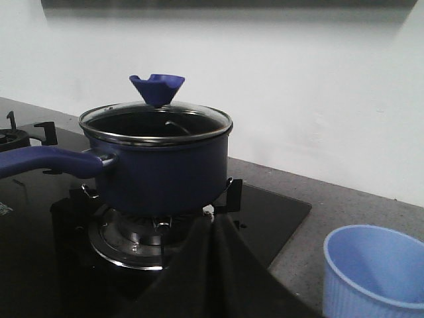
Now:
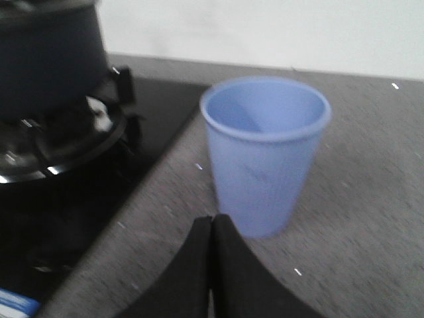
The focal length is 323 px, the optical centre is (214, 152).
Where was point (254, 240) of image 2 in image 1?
out of view
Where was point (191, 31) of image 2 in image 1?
[293, 147]
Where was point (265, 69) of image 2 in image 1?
[364, 193]
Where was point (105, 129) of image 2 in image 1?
hidden
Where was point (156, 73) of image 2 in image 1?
[256, 180]
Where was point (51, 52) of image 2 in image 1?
[193, 170]
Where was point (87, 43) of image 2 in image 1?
[218, 163]
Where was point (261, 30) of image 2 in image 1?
[363, 157]
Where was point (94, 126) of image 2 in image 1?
hidden
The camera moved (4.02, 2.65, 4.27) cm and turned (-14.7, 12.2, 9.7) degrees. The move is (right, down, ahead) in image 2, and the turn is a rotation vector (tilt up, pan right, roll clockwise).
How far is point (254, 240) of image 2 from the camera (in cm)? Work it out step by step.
Match in image 1: out of view, so can't triangulate
Depth by eye ≈ 25.5 cm
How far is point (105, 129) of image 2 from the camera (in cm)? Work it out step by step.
Match in image 1: hidden, so can't triangulate
Depth by eye ≈ 36.5 cm
